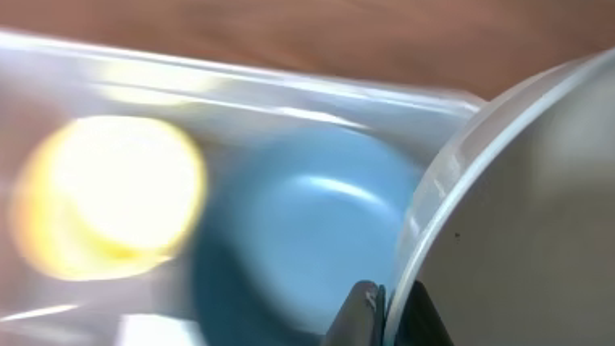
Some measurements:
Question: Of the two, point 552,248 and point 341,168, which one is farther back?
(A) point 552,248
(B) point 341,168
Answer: (B) point 341,168

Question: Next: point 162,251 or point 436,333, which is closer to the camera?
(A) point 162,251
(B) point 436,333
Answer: (B) point 436,333

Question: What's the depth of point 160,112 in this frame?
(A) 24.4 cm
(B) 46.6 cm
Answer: (B) 46.6 cm

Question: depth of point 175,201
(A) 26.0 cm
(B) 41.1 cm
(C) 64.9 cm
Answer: (B) 41.1 cm

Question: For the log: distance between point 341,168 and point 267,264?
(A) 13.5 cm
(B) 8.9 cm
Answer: (B) 8.9 cm

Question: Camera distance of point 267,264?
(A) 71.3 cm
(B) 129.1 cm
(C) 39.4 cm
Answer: (C) 39.4 cm

